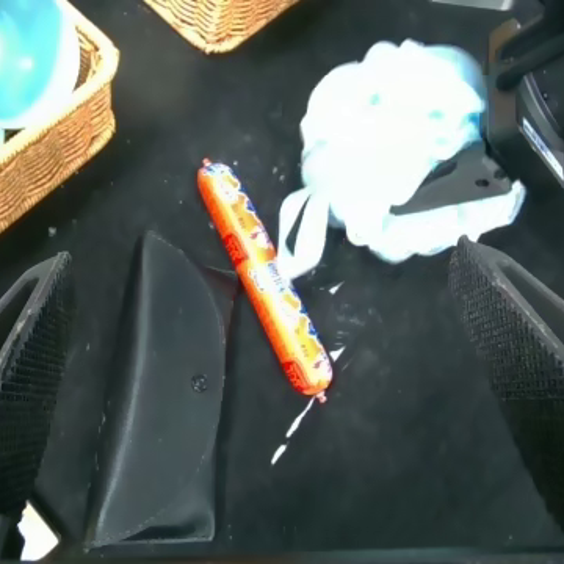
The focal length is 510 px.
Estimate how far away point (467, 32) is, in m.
0.466
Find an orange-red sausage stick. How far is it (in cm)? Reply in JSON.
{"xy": [289, 328], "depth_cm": 30.6}
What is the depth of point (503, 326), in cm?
9.7
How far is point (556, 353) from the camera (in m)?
0.082
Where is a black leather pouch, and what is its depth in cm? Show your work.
Position in the image: (154, 480)
Edge pixels: (108, 388), (221, 401)
Size in pixels = sqrt((221 - 108)^2 + (401 - 388)^2) = 114 px
Actual size ≈ 6.2 cm
Depth = focal length * actual size / size in pixels = 510 * 6.2 / 114 = 27.7 cm
